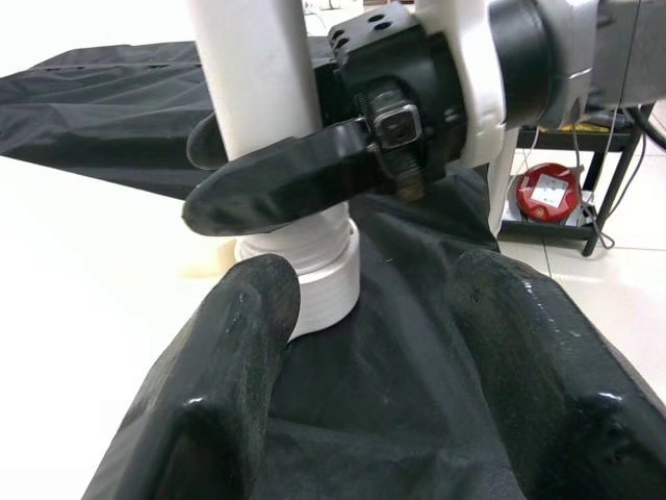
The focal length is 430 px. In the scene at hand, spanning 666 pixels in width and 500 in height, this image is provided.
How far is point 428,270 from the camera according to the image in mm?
199

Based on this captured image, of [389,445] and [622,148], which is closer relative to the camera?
[389,445]

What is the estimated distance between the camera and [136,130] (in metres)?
0.29

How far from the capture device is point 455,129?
12.7cm

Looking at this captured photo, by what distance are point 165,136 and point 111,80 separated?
0.879 feet

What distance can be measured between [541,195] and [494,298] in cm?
110.2

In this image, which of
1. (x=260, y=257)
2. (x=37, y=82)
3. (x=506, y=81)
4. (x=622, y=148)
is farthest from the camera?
(x=622, y=148)

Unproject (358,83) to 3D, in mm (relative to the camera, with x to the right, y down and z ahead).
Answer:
(6, -49, 126)

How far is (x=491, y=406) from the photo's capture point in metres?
0.08

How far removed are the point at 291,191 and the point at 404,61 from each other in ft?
0.16

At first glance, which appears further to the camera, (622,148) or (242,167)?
(622,148)

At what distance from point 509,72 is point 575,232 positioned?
3.514 feet

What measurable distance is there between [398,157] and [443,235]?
100mm

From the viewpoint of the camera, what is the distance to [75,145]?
298 mm

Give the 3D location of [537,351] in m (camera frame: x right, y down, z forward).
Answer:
(0.029, 0.015, 0.062)

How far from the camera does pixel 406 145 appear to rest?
12.8 centimetres

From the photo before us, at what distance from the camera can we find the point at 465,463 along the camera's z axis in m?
0.13

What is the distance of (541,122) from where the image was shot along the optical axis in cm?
14.7

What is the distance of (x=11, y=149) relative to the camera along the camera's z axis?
30.8 centimetres

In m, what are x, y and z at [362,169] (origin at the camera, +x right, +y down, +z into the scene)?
(0.007, -0.025, 0.131)

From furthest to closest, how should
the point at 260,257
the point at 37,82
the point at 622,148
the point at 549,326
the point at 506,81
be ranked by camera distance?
the point at 622,148, the point at 37,82, the point at 506,81, the point at 260,257, the point at 549,326

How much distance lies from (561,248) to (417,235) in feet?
3.40

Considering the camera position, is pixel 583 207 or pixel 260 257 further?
pixel 583 207
